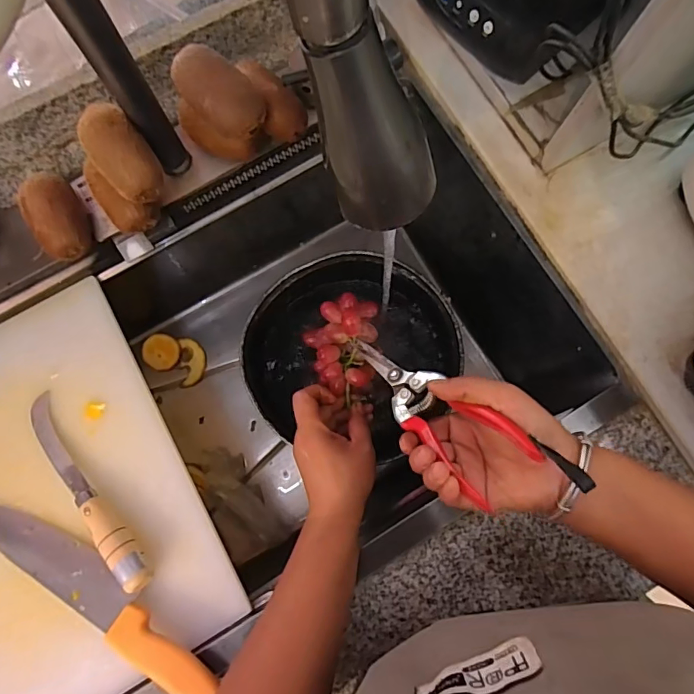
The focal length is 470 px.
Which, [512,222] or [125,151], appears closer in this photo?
[125,151]

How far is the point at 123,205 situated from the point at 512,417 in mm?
359

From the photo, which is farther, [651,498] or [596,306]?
[596,306]

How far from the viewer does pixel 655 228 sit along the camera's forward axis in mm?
435

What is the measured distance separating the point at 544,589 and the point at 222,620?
0.887 ft

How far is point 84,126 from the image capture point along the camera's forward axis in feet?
1.18

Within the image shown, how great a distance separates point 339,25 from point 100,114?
0.919 ft

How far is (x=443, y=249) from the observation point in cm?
61.1

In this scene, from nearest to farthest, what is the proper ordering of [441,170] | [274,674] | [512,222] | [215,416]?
[274,674]
[512,222]
[441,170]
[215,416]

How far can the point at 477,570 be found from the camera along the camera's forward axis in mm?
397

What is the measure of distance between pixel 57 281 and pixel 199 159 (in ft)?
0.60

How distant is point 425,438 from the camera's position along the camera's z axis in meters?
0.33

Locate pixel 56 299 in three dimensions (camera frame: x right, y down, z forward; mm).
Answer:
(-291, -48, 471)

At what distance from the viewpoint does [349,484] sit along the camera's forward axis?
390 millimetres

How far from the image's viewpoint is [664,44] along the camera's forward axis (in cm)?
31.7

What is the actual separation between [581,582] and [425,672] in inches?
8.08

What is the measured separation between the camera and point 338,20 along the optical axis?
15.8 centimetres

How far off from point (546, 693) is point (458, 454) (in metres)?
0.15

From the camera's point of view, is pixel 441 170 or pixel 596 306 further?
pixel 441 170

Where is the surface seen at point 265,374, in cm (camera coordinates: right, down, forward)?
(-9.6, 3.2, 55.5)

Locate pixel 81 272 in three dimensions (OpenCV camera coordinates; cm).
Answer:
(-27.1, -7.5, 47.9)

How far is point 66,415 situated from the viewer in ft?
1.46

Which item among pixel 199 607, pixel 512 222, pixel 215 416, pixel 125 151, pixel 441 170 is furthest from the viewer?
pixel 215 416
